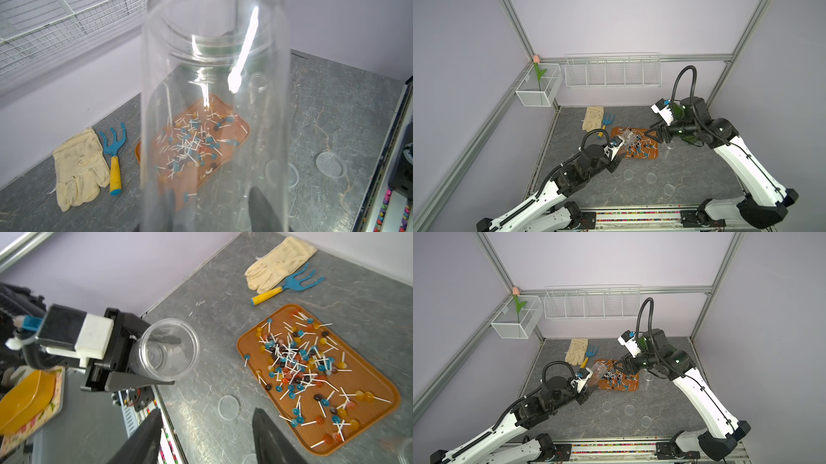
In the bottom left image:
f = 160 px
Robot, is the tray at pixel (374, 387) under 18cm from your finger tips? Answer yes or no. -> No
